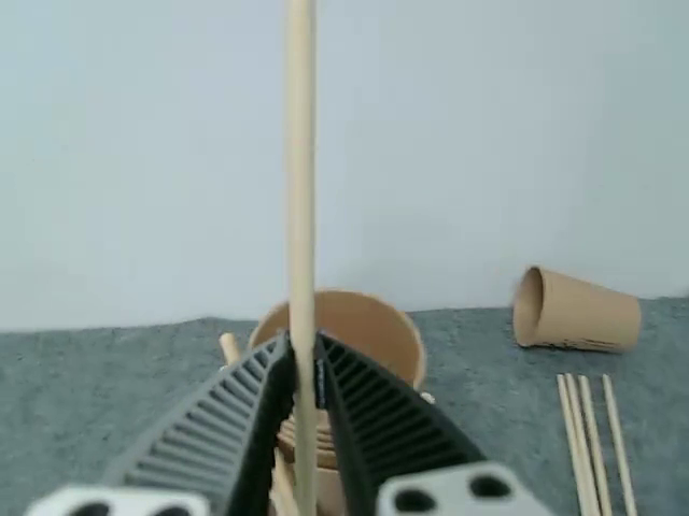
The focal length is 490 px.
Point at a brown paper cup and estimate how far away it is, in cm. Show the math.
Location: (563, 311)
Edge pixels: (574, 348), (579, 281)
Apparent span = √((579 - 574)² + (348 - 281)²) = 67 px
Actual span ≈ 5.4 cm
Depth = focal length × actual span / apparent span = 490 × 5.4 / 67 = 39.5 cm
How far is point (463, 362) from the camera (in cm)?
38.7
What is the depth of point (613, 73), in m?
0.36
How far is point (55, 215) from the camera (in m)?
0.40
